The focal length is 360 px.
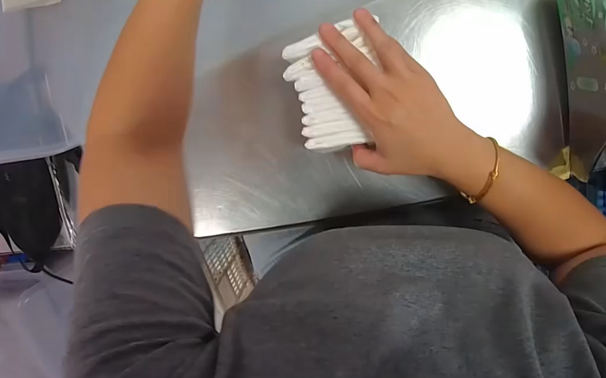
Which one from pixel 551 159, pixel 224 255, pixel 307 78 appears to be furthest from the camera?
pixel 224 255

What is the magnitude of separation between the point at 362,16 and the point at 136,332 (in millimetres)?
302

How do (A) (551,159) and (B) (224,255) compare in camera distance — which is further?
(B) (224,255)

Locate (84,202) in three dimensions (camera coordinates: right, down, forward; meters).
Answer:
(-0.158, 0.011, 0.222)

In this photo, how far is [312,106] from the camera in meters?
0.329

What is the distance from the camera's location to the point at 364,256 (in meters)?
0.247

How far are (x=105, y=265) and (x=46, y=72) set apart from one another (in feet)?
1.522

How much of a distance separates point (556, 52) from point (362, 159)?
314mm

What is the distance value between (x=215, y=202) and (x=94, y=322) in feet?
0.988

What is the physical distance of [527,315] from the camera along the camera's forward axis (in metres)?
0.188

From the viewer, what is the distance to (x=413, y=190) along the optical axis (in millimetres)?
411

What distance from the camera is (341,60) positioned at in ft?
0.986

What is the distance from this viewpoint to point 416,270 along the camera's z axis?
24.1 cm

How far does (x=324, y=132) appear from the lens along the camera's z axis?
336mm

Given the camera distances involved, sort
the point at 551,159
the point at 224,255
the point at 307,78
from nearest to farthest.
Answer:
the point at 307,78 → the point at 551,159 → the point at 224,255

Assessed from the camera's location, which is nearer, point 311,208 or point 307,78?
point 307,78

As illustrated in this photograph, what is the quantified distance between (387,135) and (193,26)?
19.4 cm

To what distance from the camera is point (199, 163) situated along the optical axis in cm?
45.4

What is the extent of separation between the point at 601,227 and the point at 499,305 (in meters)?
0.152

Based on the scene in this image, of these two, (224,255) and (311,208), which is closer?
(311,208)

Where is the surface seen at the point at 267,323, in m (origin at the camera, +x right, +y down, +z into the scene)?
(-0.022, 0.082, 0.204)

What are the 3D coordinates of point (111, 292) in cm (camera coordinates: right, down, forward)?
(-10.7, 5.9, 17.2)

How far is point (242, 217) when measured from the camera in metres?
0.452
